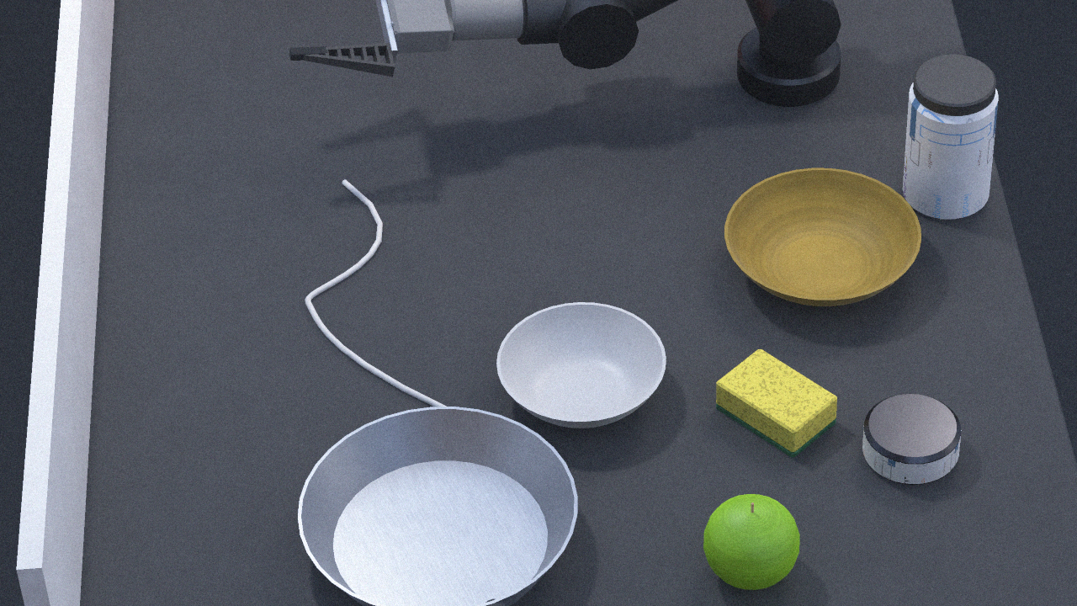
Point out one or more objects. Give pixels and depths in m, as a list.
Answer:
- sponge (776,402): 2.665 m
- pan (437,509): 2.627 m

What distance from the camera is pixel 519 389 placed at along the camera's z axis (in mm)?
2711

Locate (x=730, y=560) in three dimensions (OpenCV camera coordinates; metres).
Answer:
(0.160, 0.215, 2.511)

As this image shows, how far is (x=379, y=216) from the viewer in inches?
114.38

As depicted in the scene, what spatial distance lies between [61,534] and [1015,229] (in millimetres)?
2067

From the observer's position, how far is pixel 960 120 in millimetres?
2793

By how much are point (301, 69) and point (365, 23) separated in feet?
0.316

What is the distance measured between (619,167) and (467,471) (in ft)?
1.416

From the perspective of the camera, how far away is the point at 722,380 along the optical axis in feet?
8.819

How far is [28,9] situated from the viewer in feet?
15.295

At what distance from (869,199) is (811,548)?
0.424 meters

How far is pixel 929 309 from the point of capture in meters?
2.795

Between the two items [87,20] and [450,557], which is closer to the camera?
[450,557]

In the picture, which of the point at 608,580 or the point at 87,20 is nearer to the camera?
the point at 608,580

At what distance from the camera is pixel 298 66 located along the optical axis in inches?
121.40

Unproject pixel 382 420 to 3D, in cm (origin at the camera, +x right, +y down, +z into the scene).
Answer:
(-13.8, 10.3, 265.1)

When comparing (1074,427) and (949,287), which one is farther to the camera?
(1074,427)

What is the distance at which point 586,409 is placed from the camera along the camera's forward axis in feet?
8.890
